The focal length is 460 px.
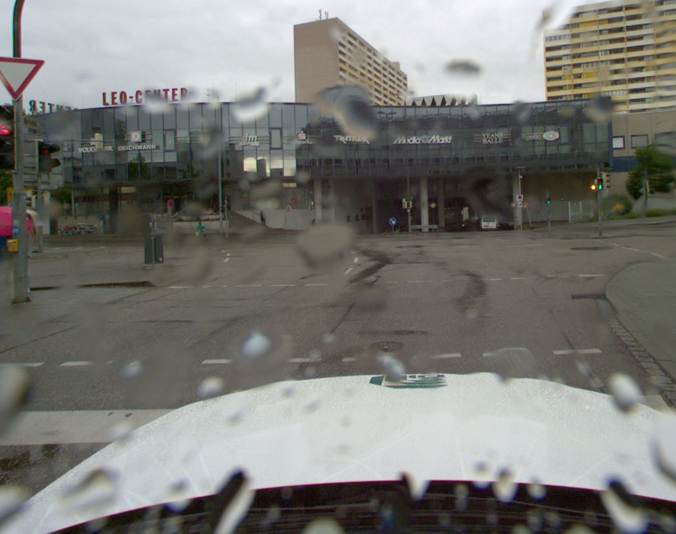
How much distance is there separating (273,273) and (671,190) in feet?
166

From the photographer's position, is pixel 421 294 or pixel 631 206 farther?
pixel 631 206

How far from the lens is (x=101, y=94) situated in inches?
353

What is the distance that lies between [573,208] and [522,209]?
5673 mm

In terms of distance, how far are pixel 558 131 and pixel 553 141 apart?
1.09 metres

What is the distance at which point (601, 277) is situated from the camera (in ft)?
28.5

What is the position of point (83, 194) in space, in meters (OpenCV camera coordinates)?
(-30.18, -8.97, 59.96)

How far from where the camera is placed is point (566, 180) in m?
49.6

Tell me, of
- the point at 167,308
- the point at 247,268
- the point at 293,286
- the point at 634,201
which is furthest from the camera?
the point at 634,201

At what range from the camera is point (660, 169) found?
39.6 meters

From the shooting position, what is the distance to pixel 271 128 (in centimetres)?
4324

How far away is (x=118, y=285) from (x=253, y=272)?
10.1 ft

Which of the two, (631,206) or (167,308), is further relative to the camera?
(631,206)

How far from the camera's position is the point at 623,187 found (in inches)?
1849

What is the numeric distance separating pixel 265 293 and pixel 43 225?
207 inches

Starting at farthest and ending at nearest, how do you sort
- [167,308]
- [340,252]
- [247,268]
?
[340,252] > [247,268] > [167,308]

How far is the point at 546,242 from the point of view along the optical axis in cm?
1806

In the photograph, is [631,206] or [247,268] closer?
[247,268]

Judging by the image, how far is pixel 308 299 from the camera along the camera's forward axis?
8135 millimetres

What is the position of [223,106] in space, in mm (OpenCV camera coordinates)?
(-10358, -14676, 42976)

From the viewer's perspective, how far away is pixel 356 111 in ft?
145

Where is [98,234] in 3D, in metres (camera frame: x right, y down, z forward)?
(-24.04, -3.64, 51.15)

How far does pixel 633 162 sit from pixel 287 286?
5095 centimetres
